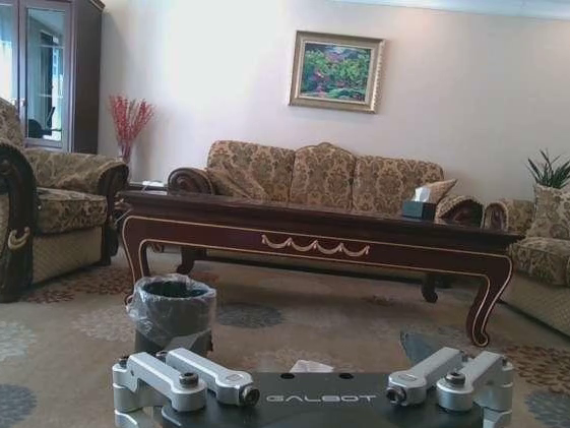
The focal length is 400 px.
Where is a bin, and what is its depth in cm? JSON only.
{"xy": [173, 313], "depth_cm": 107.9}
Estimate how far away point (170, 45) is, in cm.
357.8
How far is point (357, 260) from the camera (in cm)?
166.1
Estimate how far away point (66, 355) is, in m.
1.234
